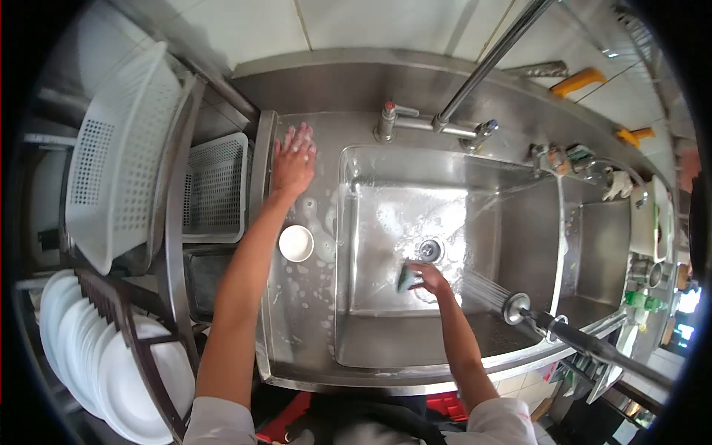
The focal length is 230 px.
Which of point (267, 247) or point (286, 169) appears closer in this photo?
point (267, 247)

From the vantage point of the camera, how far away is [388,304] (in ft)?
2.751

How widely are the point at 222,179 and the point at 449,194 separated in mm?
839

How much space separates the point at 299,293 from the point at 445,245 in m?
0.601

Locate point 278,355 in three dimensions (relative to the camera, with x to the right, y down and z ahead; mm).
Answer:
(-205, 315, 479)

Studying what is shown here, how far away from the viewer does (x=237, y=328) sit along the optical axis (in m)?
0.239

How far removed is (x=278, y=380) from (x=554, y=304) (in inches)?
31.15

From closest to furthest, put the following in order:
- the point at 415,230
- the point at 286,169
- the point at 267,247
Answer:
the point at 267,247, the point at 286,169, the point at 415,230

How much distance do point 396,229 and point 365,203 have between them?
0.149 m

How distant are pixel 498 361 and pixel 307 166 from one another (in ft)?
2.398

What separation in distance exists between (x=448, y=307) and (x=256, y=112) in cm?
65.9

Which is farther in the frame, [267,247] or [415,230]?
[415,230]

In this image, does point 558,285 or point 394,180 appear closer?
point 558,285

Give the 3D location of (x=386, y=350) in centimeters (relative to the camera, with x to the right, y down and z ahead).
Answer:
(10.4, 49.3, 83.3)

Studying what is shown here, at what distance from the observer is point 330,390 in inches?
17.54

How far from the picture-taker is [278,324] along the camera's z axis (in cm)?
48.1

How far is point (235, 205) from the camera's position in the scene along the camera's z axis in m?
0.657

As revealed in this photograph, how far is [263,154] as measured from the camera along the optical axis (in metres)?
0.450

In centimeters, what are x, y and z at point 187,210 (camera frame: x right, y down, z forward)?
(-62.7, -6.7, 64.6)

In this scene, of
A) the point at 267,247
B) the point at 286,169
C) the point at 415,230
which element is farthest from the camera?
the point at 415,230

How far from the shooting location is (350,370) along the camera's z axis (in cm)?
62.2

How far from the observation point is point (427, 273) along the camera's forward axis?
0.602 m

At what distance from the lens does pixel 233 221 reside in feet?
2.179
